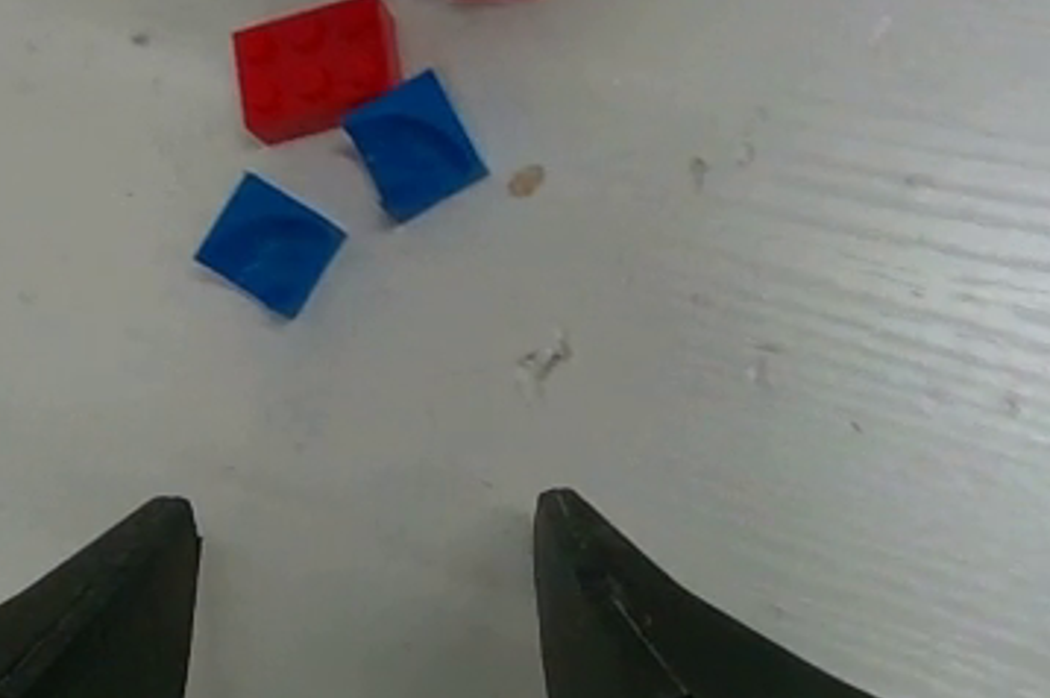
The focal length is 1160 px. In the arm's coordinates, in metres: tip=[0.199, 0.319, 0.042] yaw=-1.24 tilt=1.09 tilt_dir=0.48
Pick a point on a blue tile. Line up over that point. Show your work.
Blue tile: pixel (268, 241)
Going straight down, the gripper lands at: (410, 528)
Error right in the image: about -0.019 m
Error up in the image: about 0.043 m
Image right, in the arm's axes = (cos(yaw), sin(yaw)) = (cos(-1.24), sin(-1.24)) = (0.325, -0.946)
Image up, in the arm's axes = (-sin(yaw), cos(yaw)) = (0.946, 0.325)
Move = error right * image right + error up * image up = -0.019 * (0.325, -0.946) + 0.043 * (0.946, 0.325) = (0.035, 0.032) m
Goal = tip + move = (0.199, 0.319) + (0.035, 0.032) = (0.234, 0.351) m
Length of the move = sqrt(0.035^2 + 0.032^2) = 0.047 m
Lined up before the move (within 0.02 m)? 0.047 >= 0.02, so no
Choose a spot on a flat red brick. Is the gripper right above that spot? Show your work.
Flat red brick: pixel (318, 63)
Going straight down, the gripper lands at: (410, 528)
Error right in the image: about -0.010 m
Error up in the image: about 0.068 m
Image right, in the arm's axes = (cos(yaw), sin(yaw)) = (cos(-1.24), sin(-1.24)) = (0.325, -0.946)
Image up, in the arm's axes = (-sin(yaw), cos(yaw)) = (0.946, 0.325)
Move = error right * image right + error up * image up = -0.010 * (0.325, -0.946) + 0.068 * (0.946, 0.325) = (0.061, 0.032) m
Goal = tip + move = (0.199, 0.319) + (0.061, 0.032) = (0.260, 0.351) m
Length of the move = sqrt(0.061^2 + 0.032^2) = 0.069 m
Lined up (within 0.02 m)? 0.069 >= 0.02, so no
